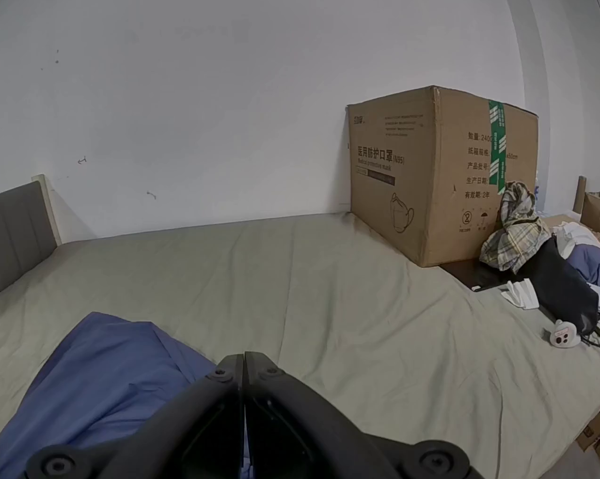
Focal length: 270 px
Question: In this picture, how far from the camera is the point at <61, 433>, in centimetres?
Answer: It's about 21.4 cm away.

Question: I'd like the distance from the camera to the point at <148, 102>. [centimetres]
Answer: I'd estimate 91.6 cm.

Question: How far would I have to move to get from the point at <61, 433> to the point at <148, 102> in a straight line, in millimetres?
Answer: About 1175 mm, straight-line.

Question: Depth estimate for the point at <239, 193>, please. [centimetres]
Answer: 115.1 cm or so.

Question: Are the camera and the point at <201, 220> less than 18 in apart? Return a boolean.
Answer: False

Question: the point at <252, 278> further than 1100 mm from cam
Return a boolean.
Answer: False

